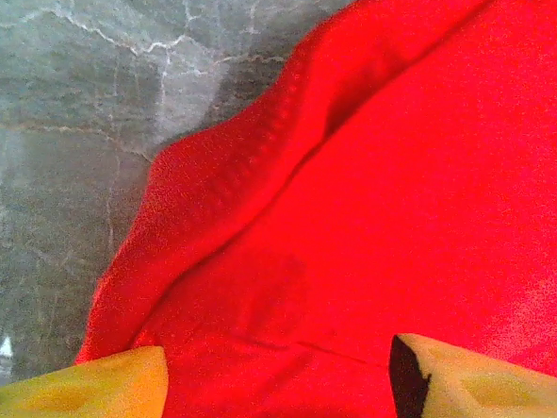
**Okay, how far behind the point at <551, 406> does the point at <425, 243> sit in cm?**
6.7 cm

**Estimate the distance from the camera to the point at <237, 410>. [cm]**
11.5 cm

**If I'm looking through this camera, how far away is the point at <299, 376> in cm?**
12.1 cm

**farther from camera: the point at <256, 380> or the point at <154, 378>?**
the point at <256, 380>

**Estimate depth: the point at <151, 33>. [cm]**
8.4 cm

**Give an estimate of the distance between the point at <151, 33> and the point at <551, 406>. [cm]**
10.6 cm

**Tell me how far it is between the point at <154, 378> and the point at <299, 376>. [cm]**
5.3 cm

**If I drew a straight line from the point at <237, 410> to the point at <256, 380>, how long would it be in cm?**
1.3 cm

